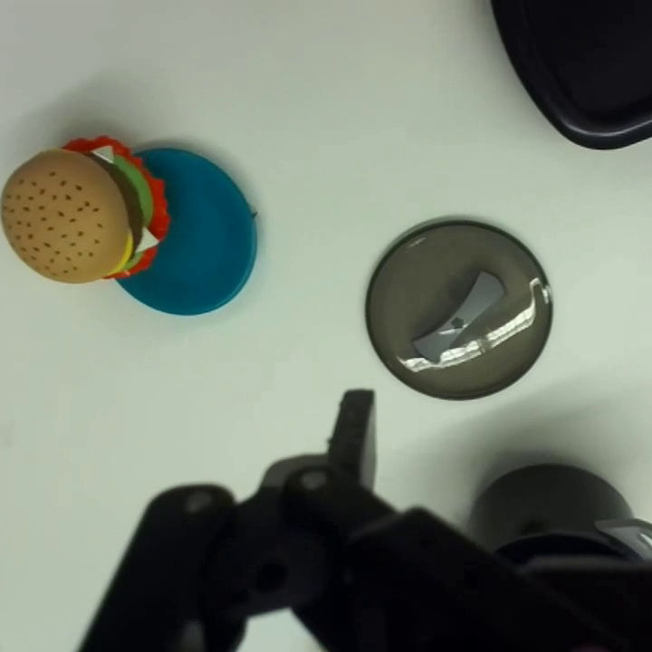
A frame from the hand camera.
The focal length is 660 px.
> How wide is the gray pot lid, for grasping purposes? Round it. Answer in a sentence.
My estimate is 0.11 m.
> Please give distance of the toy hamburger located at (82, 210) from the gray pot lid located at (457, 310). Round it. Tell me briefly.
0.21 m
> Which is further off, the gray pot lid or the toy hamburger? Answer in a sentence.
The gray pot lid is the more distant one.
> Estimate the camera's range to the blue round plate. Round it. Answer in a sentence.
The depth is 0.40 m.
